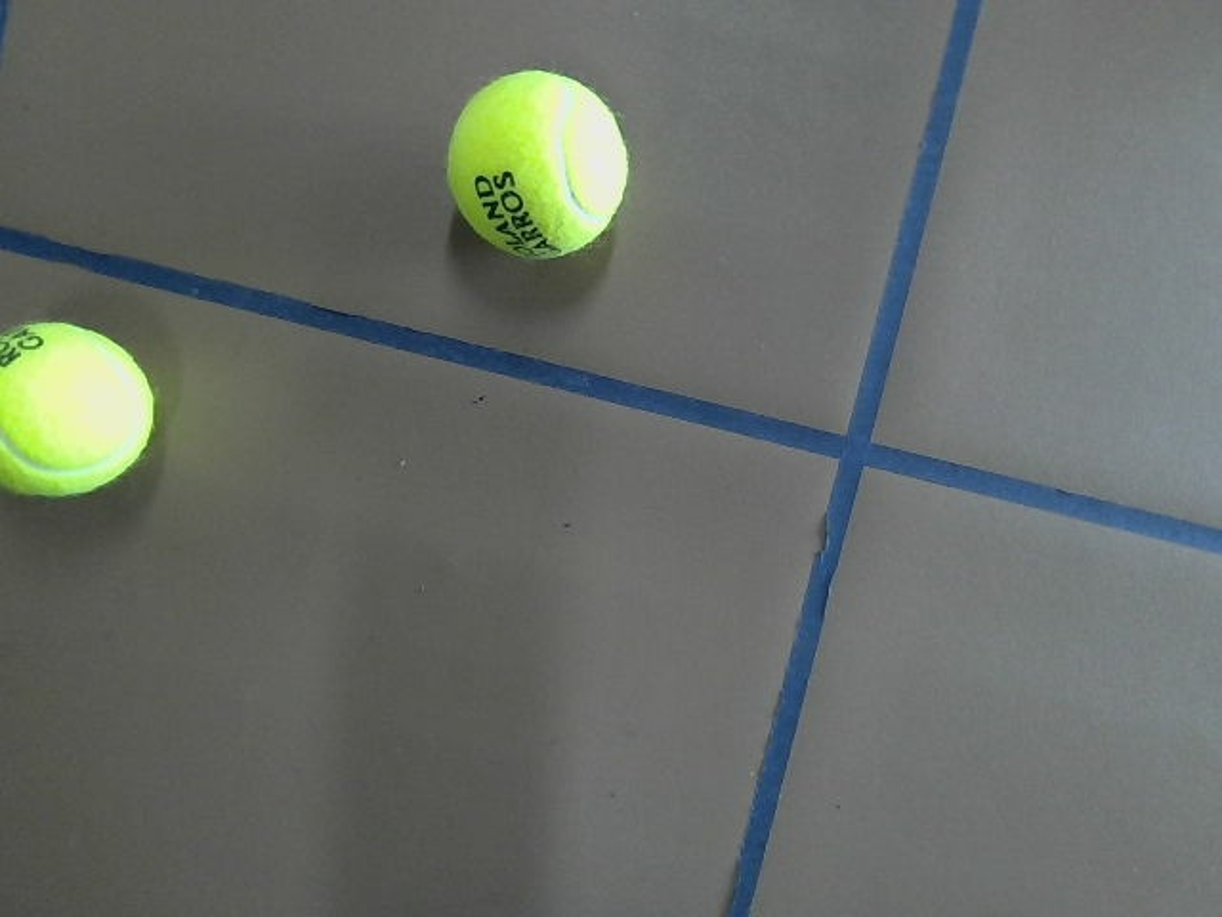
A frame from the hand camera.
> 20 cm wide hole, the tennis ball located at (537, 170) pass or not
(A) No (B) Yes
B
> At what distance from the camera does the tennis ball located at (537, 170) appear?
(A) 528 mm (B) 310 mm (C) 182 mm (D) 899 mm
B
